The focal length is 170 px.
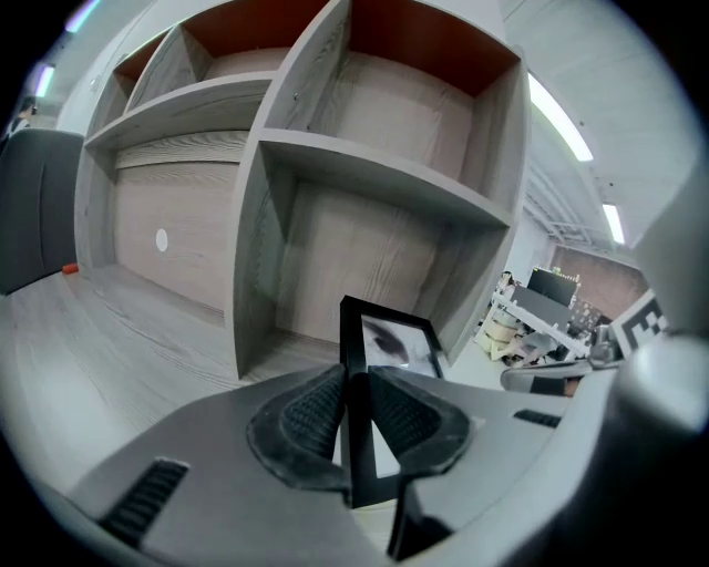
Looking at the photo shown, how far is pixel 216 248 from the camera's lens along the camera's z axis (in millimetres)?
251

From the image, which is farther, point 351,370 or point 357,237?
point 357,237

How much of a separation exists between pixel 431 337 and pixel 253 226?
0.210 m

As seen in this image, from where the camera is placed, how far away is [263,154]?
11.3 centimetres

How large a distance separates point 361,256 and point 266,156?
0.619ft

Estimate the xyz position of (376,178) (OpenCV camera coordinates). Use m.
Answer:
(0.023, -0.103, 0.148)

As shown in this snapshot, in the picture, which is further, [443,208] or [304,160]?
[443,208]

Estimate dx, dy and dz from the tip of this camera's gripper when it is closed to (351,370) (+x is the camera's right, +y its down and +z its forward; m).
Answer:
(-0.009, 0.012, 0.007)

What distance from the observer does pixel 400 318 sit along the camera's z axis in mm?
162

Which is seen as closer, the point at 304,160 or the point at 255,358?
the point at 304,160

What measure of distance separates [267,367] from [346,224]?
0.809 ft

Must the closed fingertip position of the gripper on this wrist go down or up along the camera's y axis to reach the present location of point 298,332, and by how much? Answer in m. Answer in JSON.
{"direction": "down", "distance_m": 0.042}

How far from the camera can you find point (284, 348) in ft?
0.856

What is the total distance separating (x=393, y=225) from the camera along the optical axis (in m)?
0.255

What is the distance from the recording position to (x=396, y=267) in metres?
0.276

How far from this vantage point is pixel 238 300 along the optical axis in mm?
152

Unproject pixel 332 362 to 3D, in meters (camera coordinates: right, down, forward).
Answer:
(-0.033, 0.134, 0.264)

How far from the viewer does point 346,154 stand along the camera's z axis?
10.9cm

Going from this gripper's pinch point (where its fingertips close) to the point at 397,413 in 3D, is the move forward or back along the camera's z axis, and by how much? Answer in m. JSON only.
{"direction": "back", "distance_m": 0.036}

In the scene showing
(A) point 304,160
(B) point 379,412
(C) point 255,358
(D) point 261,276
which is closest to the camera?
(B) point 379,412

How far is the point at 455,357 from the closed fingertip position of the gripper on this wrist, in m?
0.139

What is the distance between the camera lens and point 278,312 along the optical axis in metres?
0.289

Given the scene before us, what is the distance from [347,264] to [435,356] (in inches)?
7.28

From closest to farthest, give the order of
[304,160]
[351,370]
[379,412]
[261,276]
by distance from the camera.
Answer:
[379,412] → [351,370] → [304,160] → [261,276]

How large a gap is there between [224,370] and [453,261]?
0.353m

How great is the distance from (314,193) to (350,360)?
233mm

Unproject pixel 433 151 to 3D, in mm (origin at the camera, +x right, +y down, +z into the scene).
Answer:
(130, -212, 211)
